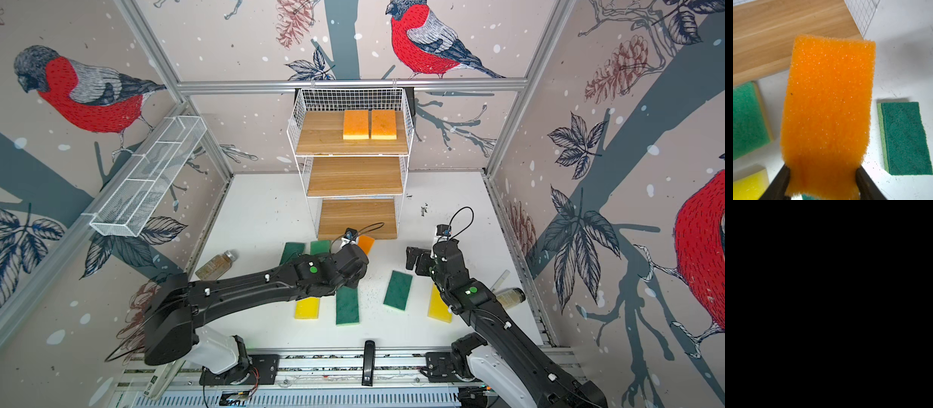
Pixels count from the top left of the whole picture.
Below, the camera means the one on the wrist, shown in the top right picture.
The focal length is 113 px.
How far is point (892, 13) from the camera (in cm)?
28.2
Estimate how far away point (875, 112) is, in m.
0.226
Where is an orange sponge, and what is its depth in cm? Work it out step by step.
Position in the image: (828, 103)
Edge pixels: (782, 114), (870, 122)
Size in the image = sqrt((870 - 782)**2 + (122 - 114)**2) = 88 px
Actual size ~ 6.6 cm
Depth = focal length * actual size / size in the image = 113 * 6.6 / 88 = 8.5 cm
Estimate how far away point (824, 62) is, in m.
0.089
